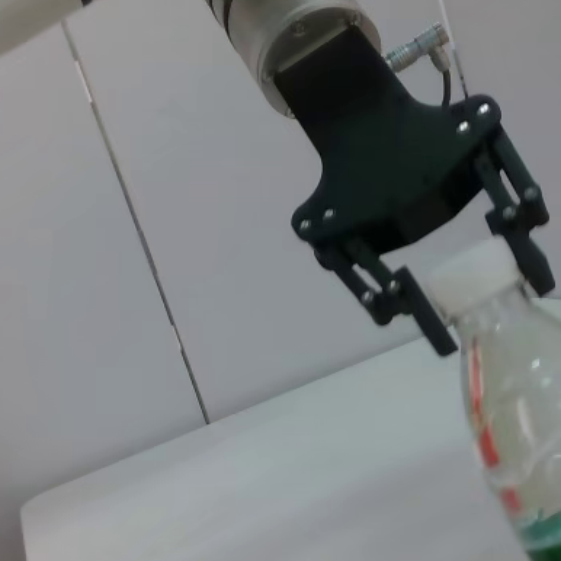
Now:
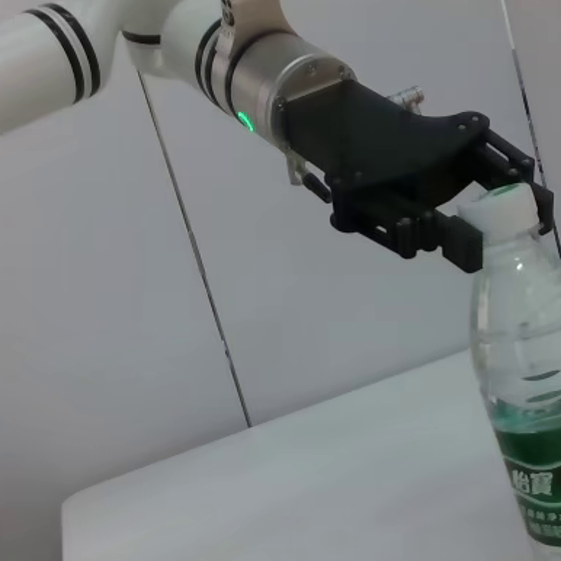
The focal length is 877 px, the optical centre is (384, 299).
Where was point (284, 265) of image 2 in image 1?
[234, 259]
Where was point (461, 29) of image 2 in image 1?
[398, 21]
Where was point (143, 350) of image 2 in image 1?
[95, 351]
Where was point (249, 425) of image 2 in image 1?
[207, 420]
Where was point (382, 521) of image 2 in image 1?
[349, 500]
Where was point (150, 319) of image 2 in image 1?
[101, 319]
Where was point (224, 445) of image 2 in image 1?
[183, 441]
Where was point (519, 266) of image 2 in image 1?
moved
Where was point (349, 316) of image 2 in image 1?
[301, 307]
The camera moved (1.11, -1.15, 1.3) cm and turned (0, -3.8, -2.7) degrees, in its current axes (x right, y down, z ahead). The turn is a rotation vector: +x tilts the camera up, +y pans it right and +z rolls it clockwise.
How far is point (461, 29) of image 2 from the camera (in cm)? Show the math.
In image 1: (398, 21)
Lens distortion: small
With the camera's turn undone = (398, 21) rotated by (0, 3.8, 2.7) degrees = (469, 22)
Disparity in x = 469 - 461 = 8 px, too small to triangulate
Estimated depth ~ 99.1 cm
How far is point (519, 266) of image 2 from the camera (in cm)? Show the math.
In image 1: it moved, so can't triangulate
Estimated depth ~ 39.3 cm
